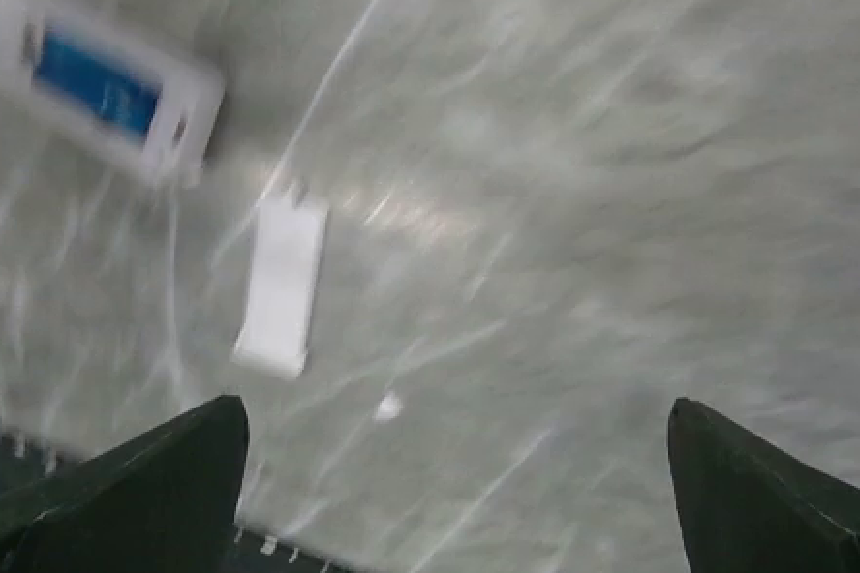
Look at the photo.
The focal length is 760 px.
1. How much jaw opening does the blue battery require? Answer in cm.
Approximately 1.8 cm
